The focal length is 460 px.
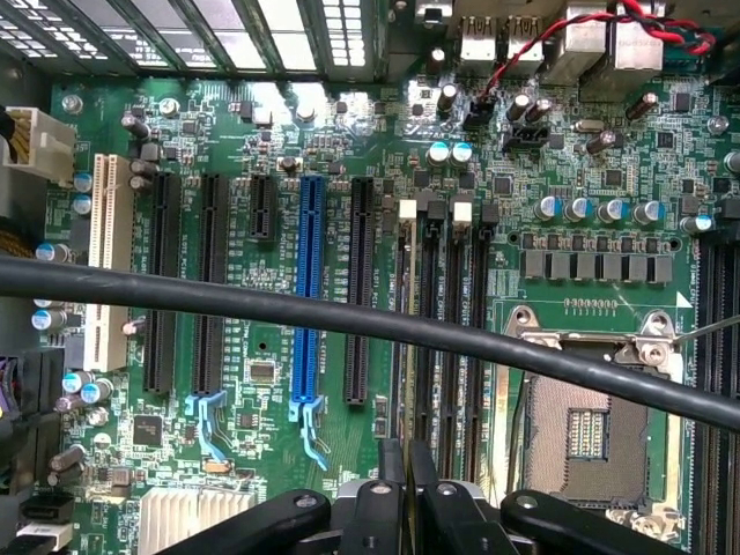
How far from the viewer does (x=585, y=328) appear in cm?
18.7

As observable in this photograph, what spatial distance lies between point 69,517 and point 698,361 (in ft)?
0.888

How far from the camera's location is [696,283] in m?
0.187

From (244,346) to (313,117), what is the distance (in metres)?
0.101

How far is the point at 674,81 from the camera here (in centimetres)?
18.8

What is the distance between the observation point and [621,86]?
0.174 m

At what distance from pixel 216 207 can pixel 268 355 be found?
0.212ft

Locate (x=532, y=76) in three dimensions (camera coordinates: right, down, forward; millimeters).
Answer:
(68, -86, 188)

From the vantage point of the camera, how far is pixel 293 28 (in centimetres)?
15.7

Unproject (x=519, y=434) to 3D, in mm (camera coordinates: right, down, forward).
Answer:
(62, 62, 186)

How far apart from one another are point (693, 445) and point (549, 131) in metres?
0.142

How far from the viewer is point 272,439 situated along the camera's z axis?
190mm

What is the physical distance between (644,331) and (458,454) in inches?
3.64

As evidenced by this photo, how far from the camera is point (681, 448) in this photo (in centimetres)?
18.5

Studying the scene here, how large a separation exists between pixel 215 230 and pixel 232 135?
42 mm

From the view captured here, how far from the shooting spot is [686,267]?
187 millimetres

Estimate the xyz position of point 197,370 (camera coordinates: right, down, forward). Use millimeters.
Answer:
(-70, 36, 184)

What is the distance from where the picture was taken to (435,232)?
0.584 feet
